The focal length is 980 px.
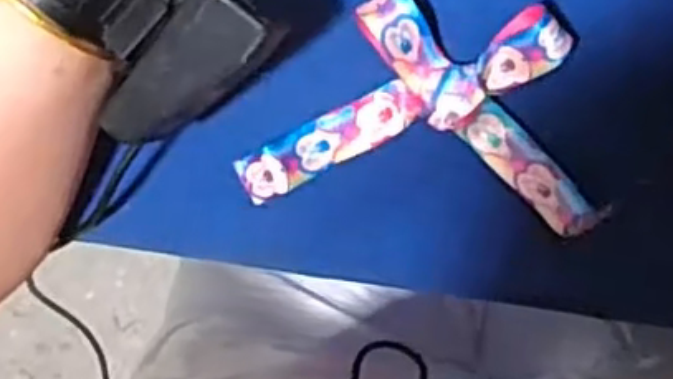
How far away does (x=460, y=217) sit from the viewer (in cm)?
39.2

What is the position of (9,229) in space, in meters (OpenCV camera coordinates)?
(-0.117, 0.014, 0.347)

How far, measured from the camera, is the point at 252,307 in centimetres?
54.2

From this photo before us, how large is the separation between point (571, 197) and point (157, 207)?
0.16m

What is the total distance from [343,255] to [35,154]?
5.13 inches

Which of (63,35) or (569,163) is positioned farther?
(569,163)

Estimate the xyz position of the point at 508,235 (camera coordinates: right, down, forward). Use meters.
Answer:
(0.068, 0.018, 0.390)

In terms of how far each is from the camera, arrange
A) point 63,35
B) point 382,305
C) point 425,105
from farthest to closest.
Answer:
point 382,305
point 425,105
point 63,35

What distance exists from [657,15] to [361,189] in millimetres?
131

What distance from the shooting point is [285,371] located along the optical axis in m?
0.53

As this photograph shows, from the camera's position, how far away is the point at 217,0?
30.8cm

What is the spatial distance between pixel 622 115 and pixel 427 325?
226 millimetres

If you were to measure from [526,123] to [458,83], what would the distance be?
3.3 centimetres

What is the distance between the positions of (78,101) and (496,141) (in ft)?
0.52

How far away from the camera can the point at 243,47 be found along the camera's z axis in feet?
1.04

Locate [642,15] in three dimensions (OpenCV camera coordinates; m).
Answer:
(0.115, -0.066, 0.370)

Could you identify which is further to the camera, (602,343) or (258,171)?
(602,343)

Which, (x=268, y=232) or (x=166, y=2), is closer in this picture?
(x=166, y=2)

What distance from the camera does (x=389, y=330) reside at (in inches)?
21.65

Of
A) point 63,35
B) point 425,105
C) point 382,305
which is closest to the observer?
point 63,35

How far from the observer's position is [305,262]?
40.0 cm

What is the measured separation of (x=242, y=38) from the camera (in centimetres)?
31.5

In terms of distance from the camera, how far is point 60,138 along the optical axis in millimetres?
340
